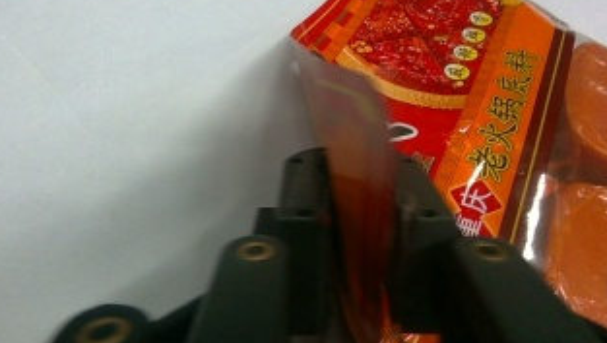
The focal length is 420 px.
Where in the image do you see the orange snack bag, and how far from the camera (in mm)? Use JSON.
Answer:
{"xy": [518, 123], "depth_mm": 126}

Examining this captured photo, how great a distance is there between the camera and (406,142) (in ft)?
0.399

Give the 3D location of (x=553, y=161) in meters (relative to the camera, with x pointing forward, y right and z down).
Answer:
(0.117, 0.070, -0.003)

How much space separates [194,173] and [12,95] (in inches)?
2.16

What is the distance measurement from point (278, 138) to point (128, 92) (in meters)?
0.046

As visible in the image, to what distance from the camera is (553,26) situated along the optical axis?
0.156 metres

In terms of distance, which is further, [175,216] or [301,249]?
[175,216]

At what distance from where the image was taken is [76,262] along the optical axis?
97 mm

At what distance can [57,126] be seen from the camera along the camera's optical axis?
4.49 inches

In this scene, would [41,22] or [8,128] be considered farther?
[41,22]

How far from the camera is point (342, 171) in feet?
0.299

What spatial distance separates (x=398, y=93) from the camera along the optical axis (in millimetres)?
133

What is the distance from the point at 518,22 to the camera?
157 mm

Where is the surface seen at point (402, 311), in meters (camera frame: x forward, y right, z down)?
(0.076, 0.018, 0.025)

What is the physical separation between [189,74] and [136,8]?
0.034 meters

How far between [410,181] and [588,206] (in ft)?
0.184

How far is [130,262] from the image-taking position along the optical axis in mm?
100
